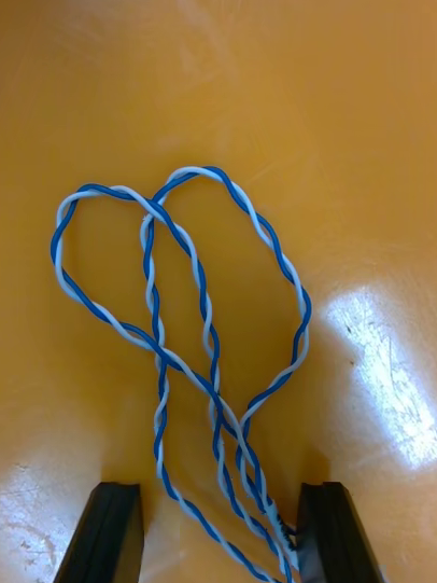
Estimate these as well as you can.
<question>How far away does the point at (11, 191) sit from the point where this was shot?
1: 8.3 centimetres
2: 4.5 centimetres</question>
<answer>1</answer>
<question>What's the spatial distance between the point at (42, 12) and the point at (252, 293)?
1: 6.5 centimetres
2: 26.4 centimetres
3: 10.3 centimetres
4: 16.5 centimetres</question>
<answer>1</answer>
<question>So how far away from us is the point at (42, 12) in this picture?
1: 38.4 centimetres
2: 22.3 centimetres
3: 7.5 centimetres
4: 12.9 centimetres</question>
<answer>3</answer>
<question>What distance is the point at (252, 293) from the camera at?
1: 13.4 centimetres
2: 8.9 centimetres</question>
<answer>2</answer>
